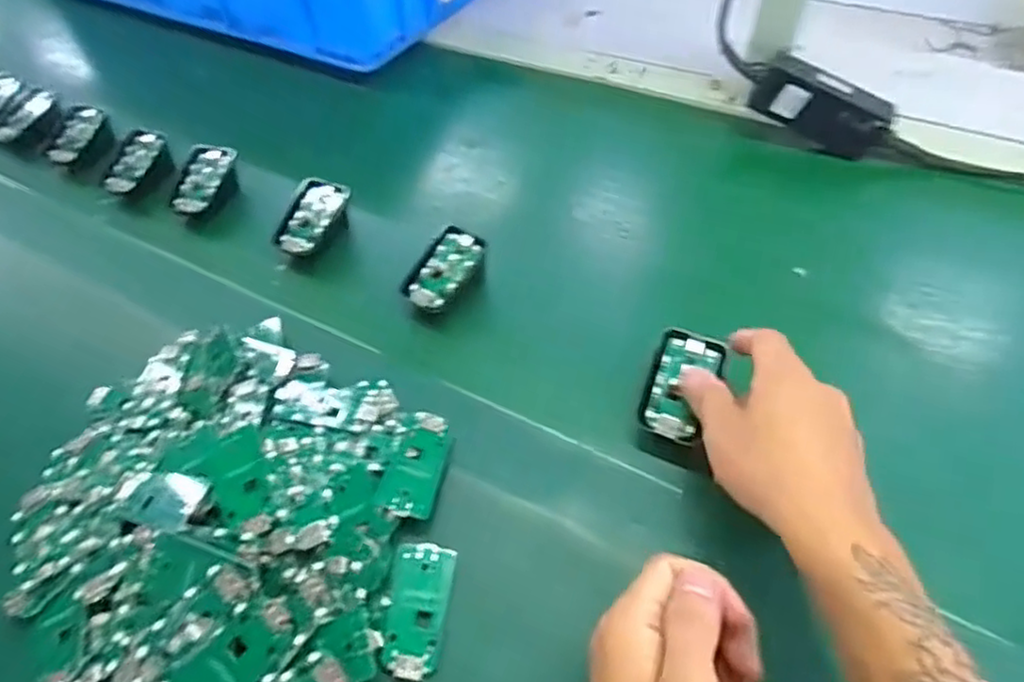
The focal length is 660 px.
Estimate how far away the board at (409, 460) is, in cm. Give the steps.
Endpoints: (431, 413), (400, 518)
Actual span ≈ 6.5 cm
Span in the image = √((431 − 400)² + (518 − 413)²) = 109 px
Distance = focal length × actual span / span in the image = 660 × 6.5 / 109 = 39.4 cm
